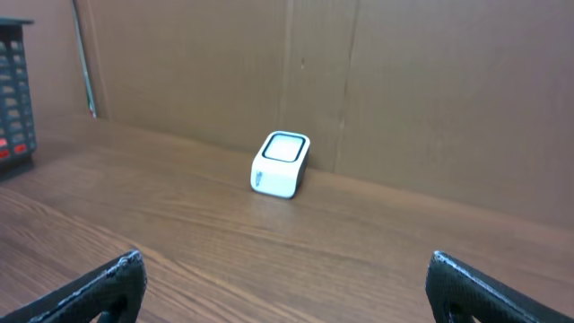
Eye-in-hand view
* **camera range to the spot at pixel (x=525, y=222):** 0.52 metres.
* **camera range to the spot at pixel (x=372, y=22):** 0.54 metres.
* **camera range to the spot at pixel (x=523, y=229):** 0.50 metres.
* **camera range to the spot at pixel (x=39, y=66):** 0.90 metres.
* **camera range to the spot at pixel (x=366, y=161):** 0.64 metres.
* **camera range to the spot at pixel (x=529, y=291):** 0.37 metres.
